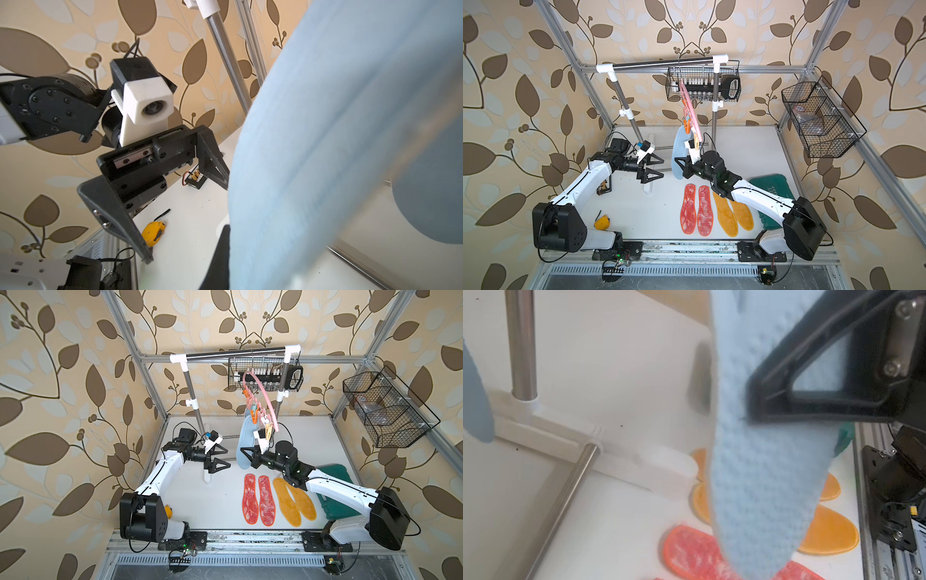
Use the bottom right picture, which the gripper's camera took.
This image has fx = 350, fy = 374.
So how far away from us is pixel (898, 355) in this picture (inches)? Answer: 5.5
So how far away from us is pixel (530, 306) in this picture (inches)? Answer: 12.8
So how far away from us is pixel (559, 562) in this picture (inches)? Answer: 12.9
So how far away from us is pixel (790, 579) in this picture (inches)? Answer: 14.9
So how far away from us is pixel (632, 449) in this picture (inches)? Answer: 15.5
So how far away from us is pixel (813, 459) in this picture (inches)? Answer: 6.2
